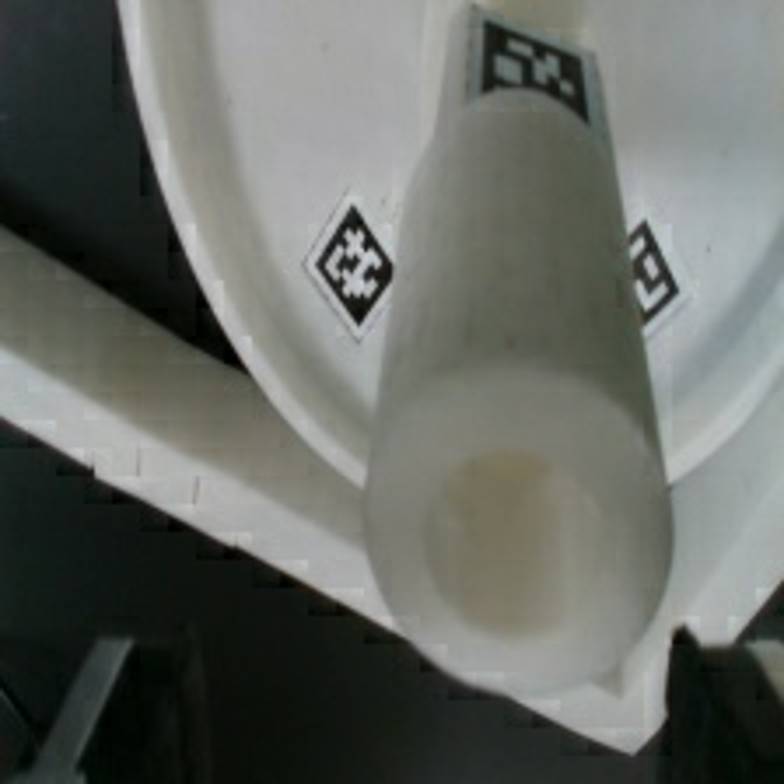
Q: The cylinder width?
A: Roughly 3.6 cm.
